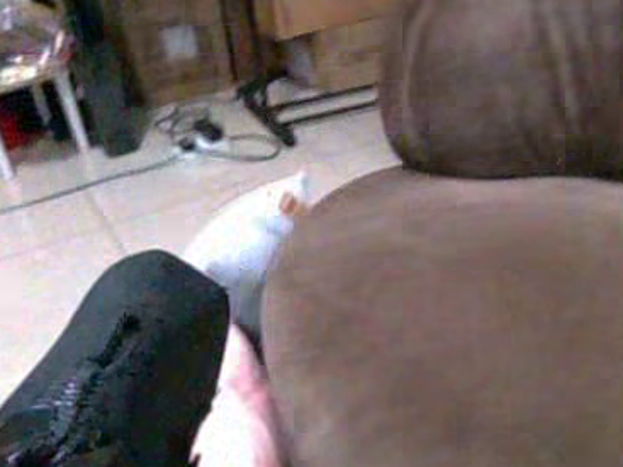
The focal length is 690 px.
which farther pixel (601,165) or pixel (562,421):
pixel (601,165)
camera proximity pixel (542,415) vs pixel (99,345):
pixel (99,345)
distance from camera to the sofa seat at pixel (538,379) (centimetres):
48.3
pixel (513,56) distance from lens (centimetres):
76.7
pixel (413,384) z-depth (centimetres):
51.0
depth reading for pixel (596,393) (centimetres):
46.4
